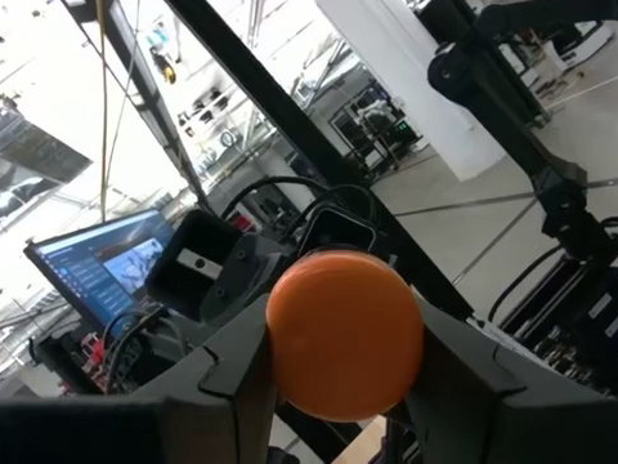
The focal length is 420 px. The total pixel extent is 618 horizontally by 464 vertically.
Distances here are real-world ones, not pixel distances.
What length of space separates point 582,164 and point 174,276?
11.361ft

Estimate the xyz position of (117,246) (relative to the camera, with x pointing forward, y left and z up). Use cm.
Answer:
(104.7, 48.7, -3.8)

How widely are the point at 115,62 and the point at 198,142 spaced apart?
112.99 inches

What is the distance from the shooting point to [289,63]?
492.9cm

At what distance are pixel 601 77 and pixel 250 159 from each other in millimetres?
3833

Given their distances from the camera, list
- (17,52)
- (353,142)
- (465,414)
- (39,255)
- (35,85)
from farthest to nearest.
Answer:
(353,142) > (35,85) > (17,52) > (39,255) > (465,414)

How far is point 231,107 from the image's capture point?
5082 millimetres

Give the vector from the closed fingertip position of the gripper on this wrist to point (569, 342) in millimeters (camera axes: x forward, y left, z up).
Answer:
(516, -381, -144)

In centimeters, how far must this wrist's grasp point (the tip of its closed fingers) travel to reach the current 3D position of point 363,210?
46.9

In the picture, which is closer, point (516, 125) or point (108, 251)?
point (516, 125)

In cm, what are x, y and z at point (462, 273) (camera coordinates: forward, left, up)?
(296.8, -108.4, -29.6)

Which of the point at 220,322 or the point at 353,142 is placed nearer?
the point at 220,322

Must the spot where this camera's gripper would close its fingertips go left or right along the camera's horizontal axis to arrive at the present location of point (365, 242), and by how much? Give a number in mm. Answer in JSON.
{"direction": "right", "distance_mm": 29}

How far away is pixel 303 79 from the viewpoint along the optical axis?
5.042 metres

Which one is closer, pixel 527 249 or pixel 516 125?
pixel 516 125

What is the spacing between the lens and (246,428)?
0.218ft

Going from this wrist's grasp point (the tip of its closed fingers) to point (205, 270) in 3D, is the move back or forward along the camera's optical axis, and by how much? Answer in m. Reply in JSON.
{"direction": "forward", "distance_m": 0.136}

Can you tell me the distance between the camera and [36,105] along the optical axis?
2.941 meters

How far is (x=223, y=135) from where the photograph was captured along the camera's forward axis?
16.745 ft

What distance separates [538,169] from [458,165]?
3.898 m

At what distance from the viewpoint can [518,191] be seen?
3.395m

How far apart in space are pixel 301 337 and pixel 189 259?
18.0 centimetres

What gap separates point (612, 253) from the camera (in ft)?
2.131

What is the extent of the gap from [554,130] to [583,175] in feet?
12.643

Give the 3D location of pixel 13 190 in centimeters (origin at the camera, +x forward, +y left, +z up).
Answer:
(339.9, 246.8, 34.9)

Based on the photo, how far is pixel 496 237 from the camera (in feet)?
9.929

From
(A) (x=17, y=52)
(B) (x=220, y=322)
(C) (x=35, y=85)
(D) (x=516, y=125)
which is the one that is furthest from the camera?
(C) (x=35, y=85)
